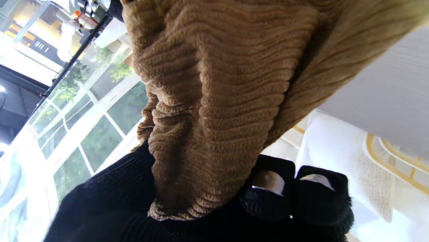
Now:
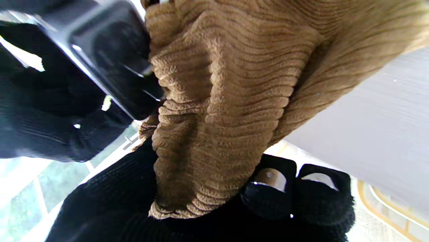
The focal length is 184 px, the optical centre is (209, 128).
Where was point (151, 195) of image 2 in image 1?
on the gripper
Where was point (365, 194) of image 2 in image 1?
[373, 146]
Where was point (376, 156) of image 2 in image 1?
[382, 107]
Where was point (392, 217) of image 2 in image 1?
[399, 166]
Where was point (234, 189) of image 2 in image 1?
moved
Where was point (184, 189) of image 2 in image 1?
moved
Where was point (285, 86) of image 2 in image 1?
moved
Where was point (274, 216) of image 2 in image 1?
on the gripper
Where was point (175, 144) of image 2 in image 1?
moved
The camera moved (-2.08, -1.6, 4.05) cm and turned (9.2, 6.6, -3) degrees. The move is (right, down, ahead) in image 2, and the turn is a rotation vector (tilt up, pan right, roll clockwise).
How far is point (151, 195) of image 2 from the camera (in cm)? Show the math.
In image 1: it moves with the camera, so can't triangulate
Depth: about 7.2 cm
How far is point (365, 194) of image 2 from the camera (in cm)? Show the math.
In image 1: (373, 146)
Lens distortion: small
Without the rotation = (373, 146) rotated by (-9.2, -6.6, 3) degrees = (341, 181)
Disparity in x = 341 - 365 = -24 px
Pixels from centre = 341 - 209 = 132 px
Depth = (focal length * move right - pixels from centre * move ahead) / disparity = (184 * (-2.08) - 132 * 4.05) / (-24) = (-382.72 - 534.6) / (-24) = -917.32 / (-24) = 38.2 cm
